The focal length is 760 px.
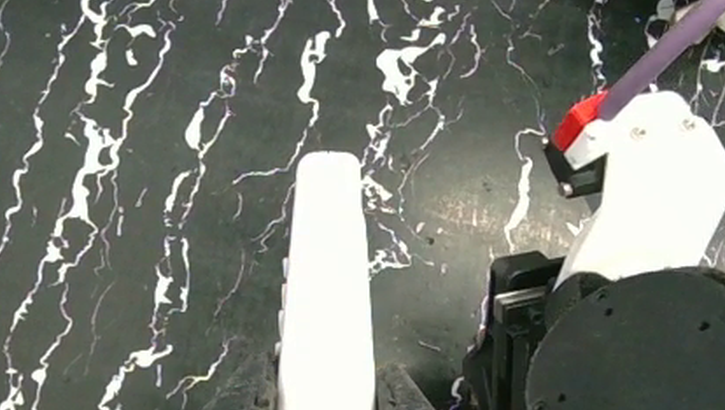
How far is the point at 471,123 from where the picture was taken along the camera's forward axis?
0.473 metres

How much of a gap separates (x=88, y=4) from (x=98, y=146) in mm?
101

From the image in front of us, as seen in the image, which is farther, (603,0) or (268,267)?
(603,0)

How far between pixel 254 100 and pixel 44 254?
0.153m

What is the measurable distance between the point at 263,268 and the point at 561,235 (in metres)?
0.174

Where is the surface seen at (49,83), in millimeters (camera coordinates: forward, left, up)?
(461, 190, 73)

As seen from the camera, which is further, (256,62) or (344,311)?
(256,62)

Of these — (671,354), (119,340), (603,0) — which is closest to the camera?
(671,354)

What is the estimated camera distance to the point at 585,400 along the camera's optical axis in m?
0.179

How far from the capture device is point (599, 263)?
263 millimetres

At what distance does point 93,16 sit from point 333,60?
153 millimetres

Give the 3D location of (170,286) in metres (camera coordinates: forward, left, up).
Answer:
(0.417, 0.107, -0.046)

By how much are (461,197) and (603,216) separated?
19.7 centimetres

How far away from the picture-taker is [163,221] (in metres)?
0.432

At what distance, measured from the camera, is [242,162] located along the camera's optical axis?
1.478ft

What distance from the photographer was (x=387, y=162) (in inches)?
18.04

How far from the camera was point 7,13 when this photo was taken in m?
0.479

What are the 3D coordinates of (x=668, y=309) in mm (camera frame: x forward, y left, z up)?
(181, -73, -25)

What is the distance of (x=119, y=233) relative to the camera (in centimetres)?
42.7

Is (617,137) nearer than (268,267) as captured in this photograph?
Yes

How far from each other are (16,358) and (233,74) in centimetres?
20.9

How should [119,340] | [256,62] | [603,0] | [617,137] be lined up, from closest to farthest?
[617,137], [119,340], [256,62], [603,0]

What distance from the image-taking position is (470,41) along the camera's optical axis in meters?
0.498
